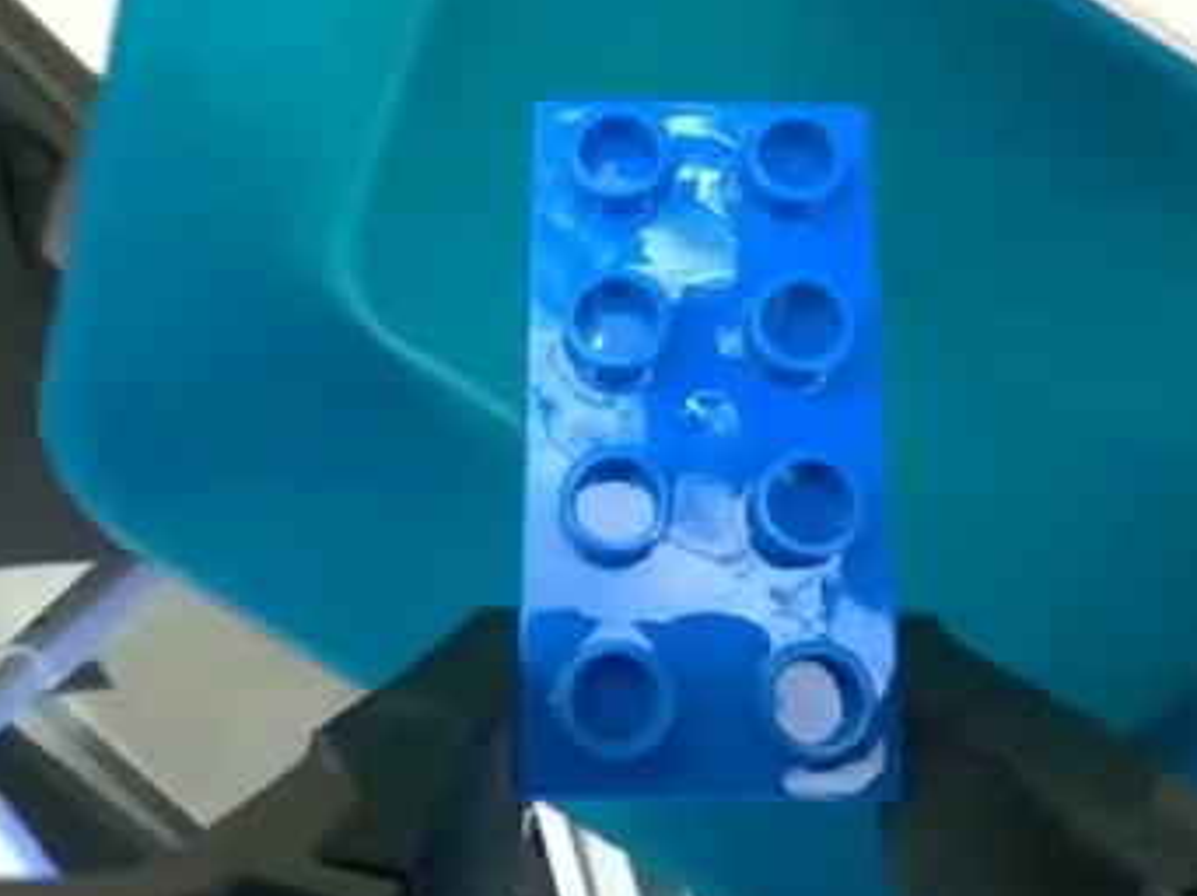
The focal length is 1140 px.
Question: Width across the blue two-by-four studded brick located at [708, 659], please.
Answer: approximately 0.031 metres

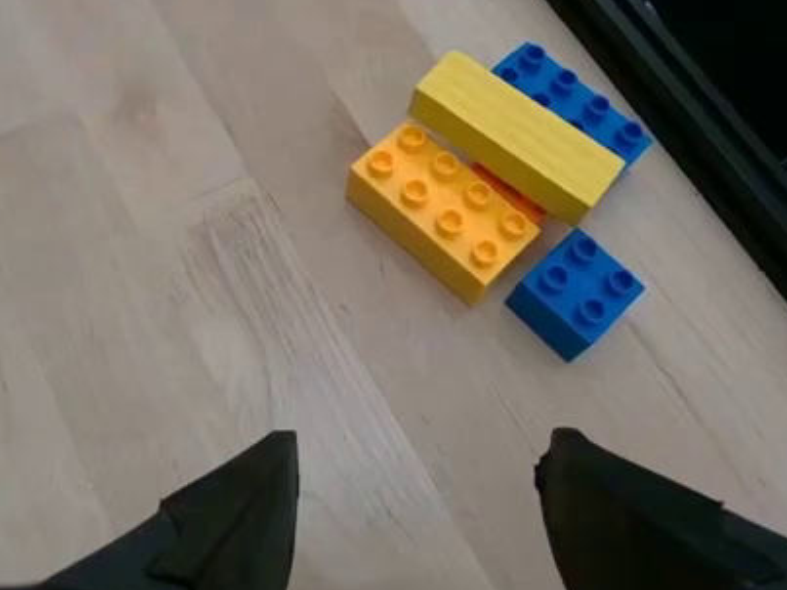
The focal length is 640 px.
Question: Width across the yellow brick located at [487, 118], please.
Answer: approximately 0.028 metres

